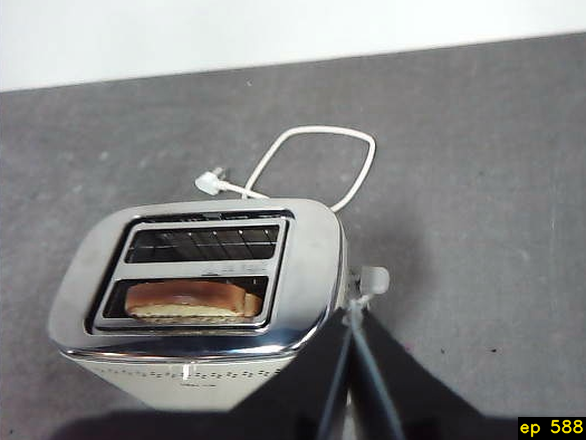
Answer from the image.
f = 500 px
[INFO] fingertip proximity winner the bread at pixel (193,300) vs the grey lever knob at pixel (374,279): The bread.
